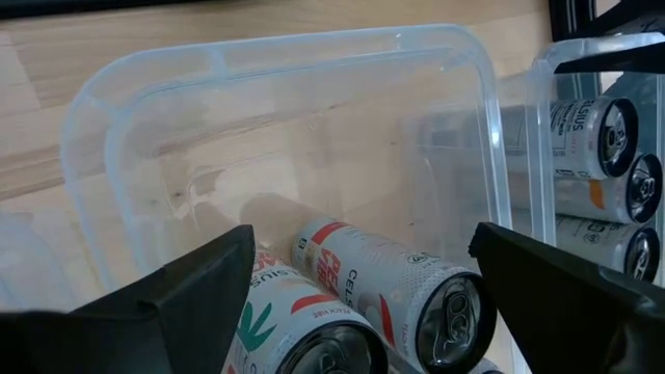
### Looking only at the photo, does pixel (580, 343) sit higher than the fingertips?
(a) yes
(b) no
b

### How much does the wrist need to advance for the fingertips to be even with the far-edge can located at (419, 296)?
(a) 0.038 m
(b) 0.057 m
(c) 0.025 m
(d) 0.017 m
a

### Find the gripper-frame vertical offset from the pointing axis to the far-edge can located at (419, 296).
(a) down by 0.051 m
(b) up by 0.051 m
a

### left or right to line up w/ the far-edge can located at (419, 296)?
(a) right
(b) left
a

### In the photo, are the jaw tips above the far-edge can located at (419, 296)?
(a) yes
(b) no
a

